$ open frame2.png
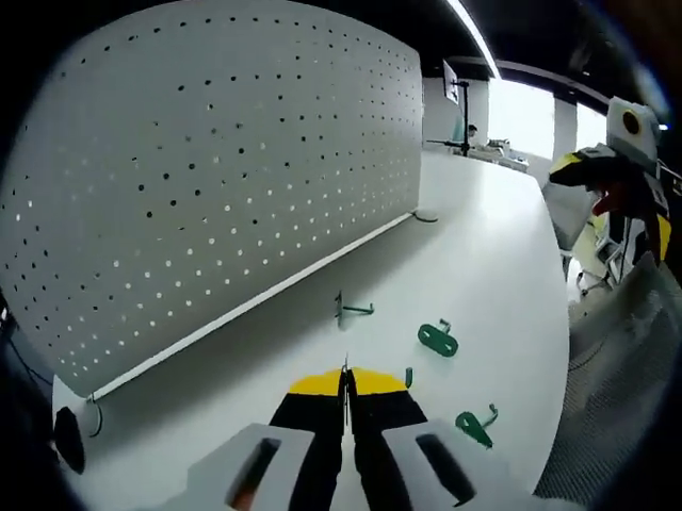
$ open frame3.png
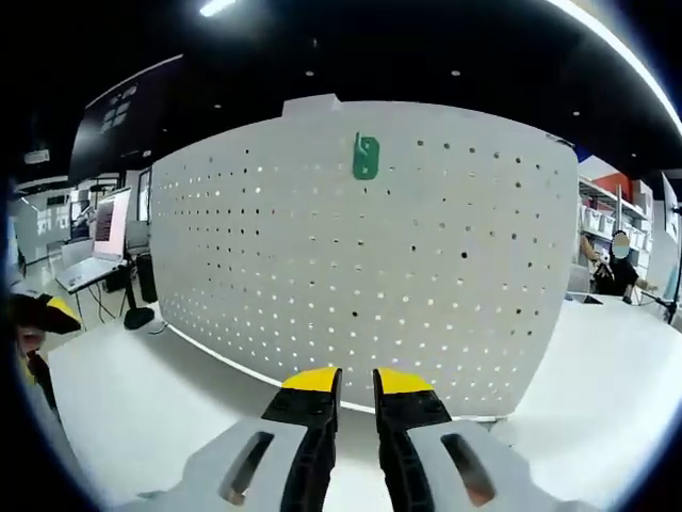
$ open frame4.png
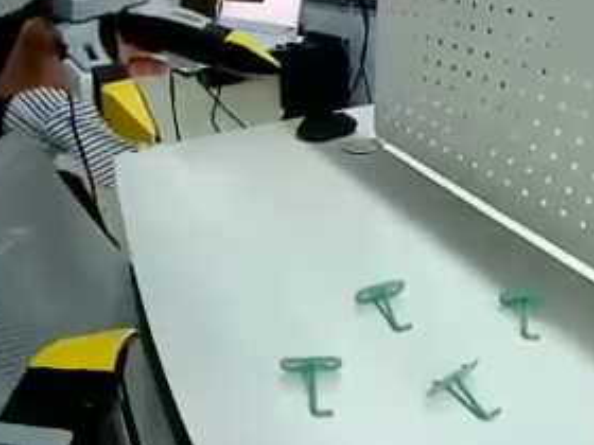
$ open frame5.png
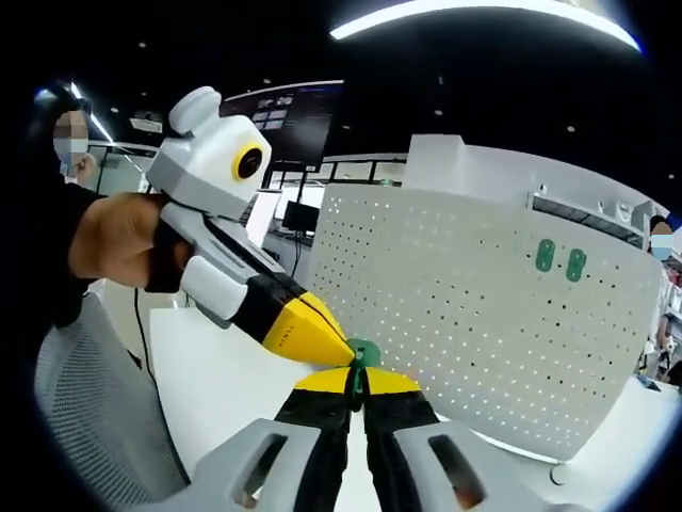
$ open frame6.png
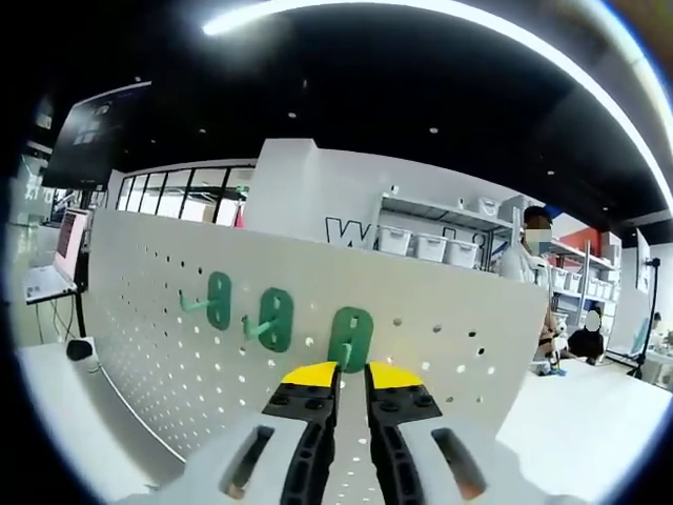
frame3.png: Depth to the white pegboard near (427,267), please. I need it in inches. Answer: 8.2 inches or so.
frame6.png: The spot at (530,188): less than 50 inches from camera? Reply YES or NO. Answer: NO
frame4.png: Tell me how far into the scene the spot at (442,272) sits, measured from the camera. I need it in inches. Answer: Roughly 16.0 inches from the viewpoint.
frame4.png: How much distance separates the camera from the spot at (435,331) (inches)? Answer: It's roughly 13.5 inches from the lens.
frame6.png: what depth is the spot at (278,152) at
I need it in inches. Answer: Somewhere near 103.1 inches.
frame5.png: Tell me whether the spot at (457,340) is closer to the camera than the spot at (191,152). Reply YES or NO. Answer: NO
